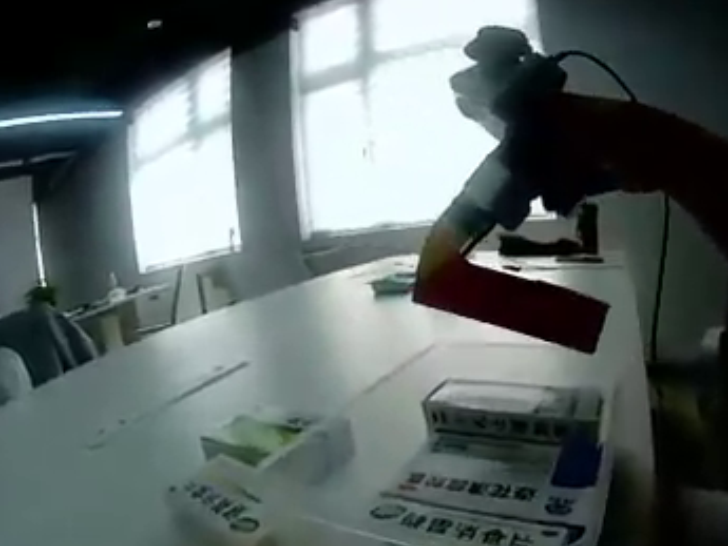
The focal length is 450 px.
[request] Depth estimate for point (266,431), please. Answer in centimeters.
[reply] 36.1 cm
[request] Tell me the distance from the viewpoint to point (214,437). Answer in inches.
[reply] 14.3 in
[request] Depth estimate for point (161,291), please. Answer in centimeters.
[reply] 327.2 cm
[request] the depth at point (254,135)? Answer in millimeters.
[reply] 3236 mm
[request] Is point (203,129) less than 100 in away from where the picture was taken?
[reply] no
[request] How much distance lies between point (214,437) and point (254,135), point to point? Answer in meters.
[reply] 3.194 m
